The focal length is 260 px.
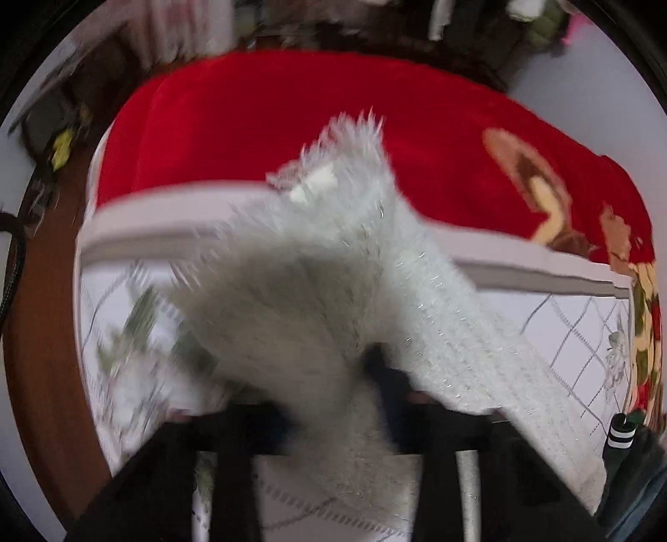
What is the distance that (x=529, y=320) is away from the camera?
113 mm

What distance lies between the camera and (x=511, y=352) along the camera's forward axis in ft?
0.349

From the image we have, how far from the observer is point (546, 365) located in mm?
110

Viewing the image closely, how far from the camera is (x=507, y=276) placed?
0.113 meters

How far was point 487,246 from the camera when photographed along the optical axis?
113 mm

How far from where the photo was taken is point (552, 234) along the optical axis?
4.96 inches

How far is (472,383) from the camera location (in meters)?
0.097
